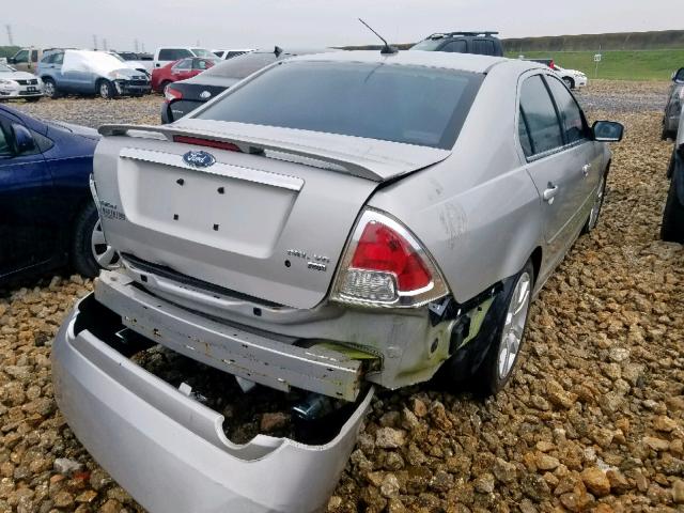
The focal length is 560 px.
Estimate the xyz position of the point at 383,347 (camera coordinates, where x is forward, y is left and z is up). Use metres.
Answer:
(1.81, -0.13, -0.29)

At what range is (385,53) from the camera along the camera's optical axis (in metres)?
2.99

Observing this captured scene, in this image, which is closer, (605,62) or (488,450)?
(488,450)

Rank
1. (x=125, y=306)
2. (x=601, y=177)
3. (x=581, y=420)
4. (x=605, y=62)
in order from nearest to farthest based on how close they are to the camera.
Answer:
(x=125, y=306), (x=581, y=420), (x=601, y=177), (x=605, y=62)

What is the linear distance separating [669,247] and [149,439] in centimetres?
459

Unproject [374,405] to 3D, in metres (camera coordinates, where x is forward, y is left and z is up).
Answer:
(2.62, -0.15, -0.69)

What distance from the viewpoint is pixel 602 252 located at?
482 centimetres

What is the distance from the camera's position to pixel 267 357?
1810 mm

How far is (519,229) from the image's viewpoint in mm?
2416

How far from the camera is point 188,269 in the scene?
202 centimetres

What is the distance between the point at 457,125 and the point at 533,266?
0.98 metres

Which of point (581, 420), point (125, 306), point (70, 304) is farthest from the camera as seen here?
point (70, 304)

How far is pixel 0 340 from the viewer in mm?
3248

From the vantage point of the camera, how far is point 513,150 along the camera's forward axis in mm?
2475

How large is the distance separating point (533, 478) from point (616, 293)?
7.23 ft

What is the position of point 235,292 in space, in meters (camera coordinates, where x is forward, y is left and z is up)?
(1.95, 0.37, -0.12)

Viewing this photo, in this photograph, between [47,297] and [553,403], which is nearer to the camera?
[553,403]

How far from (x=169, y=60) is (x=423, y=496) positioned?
22.7 m

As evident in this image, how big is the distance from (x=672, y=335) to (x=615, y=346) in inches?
17.8

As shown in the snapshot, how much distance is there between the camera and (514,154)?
248cm

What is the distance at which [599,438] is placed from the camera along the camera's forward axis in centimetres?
254

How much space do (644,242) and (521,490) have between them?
355cm

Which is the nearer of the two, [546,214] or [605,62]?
[546,214]
